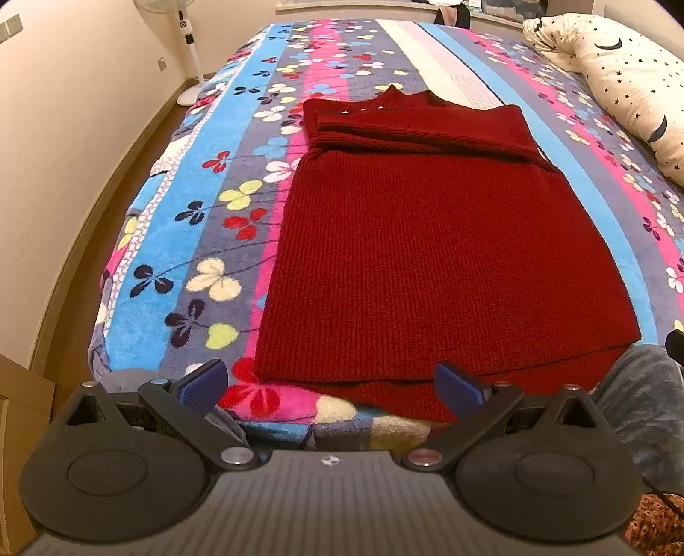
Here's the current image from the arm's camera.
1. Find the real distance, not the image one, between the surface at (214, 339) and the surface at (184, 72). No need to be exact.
238cm.
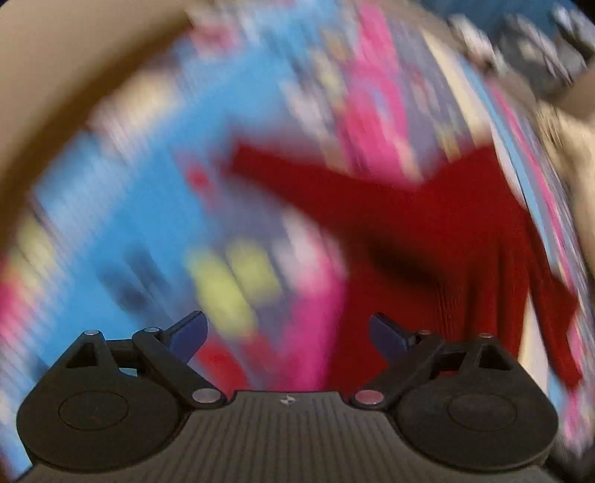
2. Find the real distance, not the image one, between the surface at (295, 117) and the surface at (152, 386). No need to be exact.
38cm.
